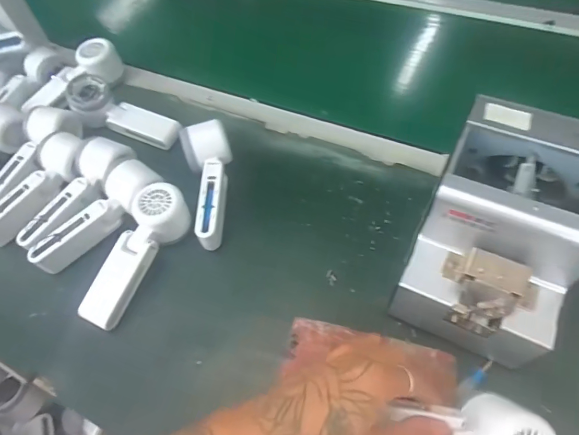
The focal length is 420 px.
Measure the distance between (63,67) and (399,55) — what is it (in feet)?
4.736

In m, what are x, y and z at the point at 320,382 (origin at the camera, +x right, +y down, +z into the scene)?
(0.021, 0.112, 0.284)

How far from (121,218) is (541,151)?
0.439 m

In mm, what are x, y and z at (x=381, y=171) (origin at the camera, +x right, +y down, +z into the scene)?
(113, -57, 522)

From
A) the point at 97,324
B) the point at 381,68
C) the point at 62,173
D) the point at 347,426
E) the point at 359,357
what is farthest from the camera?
the point at 381,68

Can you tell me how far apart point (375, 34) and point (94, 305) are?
1.567 m

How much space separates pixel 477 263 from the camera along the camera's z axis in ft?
1.135

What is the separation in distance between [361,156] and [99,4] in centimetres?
105.6

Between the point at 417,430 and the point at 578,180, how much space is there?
9.90 inches

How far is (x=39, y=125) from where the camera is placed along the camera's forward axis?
0.535m

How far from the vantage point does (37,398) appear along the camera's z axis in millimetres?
599

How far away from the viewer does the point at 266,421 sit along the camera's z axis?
0.270 m

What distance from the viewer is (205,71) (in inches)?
62.03

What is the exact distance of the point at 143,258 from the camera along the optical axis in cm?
44.2

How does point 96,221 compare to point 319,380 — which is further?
point 96,221

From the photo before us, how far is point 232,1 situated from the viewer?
4.793 feet

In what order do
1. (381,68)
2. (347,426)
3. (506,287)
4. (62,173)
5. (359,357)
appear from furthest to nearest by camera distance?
(381,68) → (62,173) → (506,287) → (359,357) → (347,426)

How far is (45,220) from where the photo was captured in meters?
0.463

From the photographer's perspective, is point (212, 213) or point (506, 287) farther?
point (212, 213)

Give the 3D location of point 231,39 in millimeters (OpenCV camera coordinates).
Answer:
(-219, -665, 1552)

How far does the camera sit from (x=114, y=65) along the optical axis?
63.1 centimetres

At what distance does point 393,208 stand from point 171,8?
1231 millimetres

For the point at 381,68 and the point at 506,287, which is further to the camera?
the point at 381,68
